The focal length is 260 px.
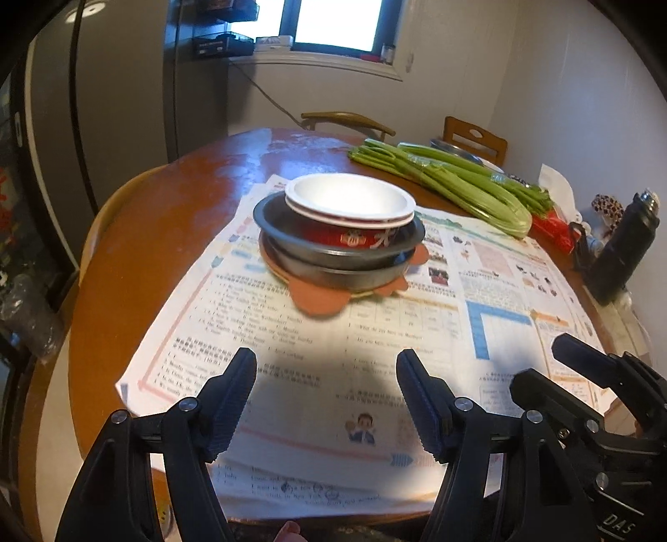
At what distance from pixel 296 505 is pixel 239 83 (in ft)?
5.08

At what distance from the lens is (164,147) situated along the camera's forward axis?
0.64 meters

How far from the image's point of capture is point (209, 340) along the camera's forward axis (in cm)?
18.4

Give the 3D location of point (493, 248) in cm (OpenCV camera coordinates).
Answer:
(26.3, -5.9, 35.0)

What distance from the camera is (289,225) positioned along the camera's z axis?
194 millimetres

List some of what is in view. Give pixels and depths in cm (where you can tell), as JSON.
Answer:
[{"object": "printed paper sheets", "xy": [375, 367], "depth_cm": 19.1}, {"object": "tabletop", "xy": [138, 234], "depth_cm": 25.7}, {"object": "dark flask", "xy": [625, 250]}, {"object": "orange mat", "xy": [321, 300], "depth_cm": 19.1}]

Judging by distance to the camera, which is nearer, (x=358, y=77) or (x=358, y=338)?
(x=358, y=338)

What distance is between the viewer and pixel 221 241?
264 millimetres

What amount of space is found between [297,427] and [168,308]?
0.483ft

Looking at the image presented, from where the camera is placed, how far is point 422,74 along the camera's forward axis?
3.186 ft

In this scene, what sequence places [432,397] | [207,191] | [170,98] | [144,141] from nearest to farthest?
[432,397], [207,191], [170,98], [144,141]

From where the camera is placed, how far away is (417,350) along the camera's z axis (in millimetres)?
205

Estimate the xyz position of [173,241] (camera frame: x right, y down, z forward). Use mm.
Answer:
(-180, -51, 255)

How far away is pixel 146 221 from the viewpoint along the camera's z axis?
27.6 cm

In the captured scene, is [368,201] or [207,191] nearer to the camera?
[368,201]

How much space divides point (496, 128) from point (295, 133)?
128.7cm

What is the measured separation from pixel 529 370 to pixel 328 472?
130 millimetres

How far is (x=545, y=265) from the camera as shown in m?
0.36
